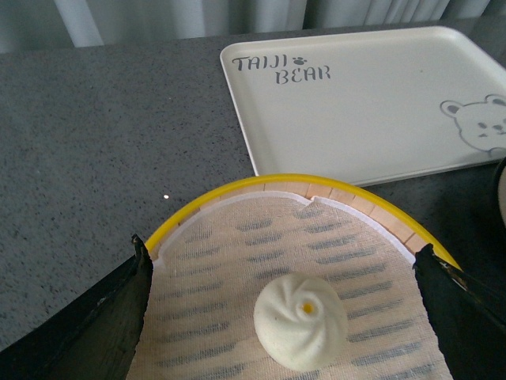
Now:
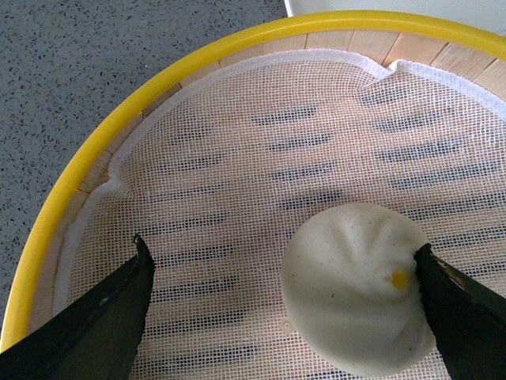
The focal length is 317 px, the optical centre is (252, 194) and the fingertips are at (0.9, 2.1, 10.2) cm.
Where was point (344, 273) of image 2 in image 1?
[281, 306]
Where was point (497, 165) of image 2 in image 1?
[375, 251]
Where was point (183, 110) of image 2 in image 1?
[200, 222]
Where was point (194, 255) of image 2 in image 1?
[202, 309]
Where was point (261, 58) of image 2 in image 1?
[242, 196]
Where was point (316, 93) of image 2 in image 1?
[273, 213]
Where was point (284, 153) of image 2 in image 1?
[256, 247]
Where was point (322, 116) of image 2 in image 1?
[277, 226]
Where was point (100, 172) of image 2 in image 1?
[155, 254]
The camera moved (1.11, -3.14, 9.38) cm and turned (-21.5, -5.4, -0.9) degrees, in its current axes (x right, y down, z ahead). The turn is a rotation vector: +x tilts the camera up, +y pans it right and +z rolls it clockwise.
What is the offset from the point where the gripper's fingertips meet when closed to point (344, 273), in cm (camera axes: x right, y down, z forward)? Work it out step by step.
Same point in image 1: (281, 306)
Lens distortion: small
With the camera's turn undone = (281, 306) rotated by (21.5, 5.4, 0.9) degrees = (308, 184)
Shift in y = 184 − 273 = -89 px
Pixels from centre = 184 − 194 = -10 px
Depth = (focal length × move down − pixels from centre × move ahead) ÷ shift = (317 × (-3.14) − (-10) × 9.38) ÷ (-89) = (-995.38 − (-93.8)) ÷ (-89) = -901.58 ÷ (-89) = 10.1 cm
Right of the camera = (x − centre x) × depth ÷ focal length = (344 − 252) × 10.1 ÷ 317 = 2.9 cm
Down from the camera = (y − centre y) × depth ÷ focal length = (273 − 194) × 10.1 ÷ 317 = 2.5 cm
Offset = (right, down, depth) − fingertips = (2.9, 2.5, 10.1) − (0.9, 2.1, 10.2) = (2.0, 0.4, -0.1) cm
Between the fingers? maybe
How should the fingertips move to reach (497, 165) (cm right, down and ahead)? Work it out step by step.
Same point in image 1: (375, 251)
Lens distortion: small
With the camera's turn undone = (375, 251) rotated by (21.5, 5.4, 0.9) degrees = (411, 133)
Shift in x = 411 − 497 = -86 px
Pixels from centre = 411 − 252 = 159 px
Depth = (focal length × move right − pixels from centre × move ahead) ÷ shift = (317 × 1.11 − 159 × 9.38) ÷ (-86) = (351.87 − 1491.42) ÷ (-86) = -1139.55 ÷ (-86) = 13.3 cm
Right of the camera = (x − centre x) × depth ÷ focal length = (497 − 252) × 13.3 ÷ 317 = 10.3 cm
Down from the camera = (y − centre y) × depth ÷ focal length = (165 − 194) × 13.3 ÷ 317 = -1.2 cm
Offset = (right, down, depth) − fingertips = (10.3, -1.2, 13.3) − (0.9, 2.1, 10.2) = (9.4, -3.3, 3.1) cm
Between the fingers? no
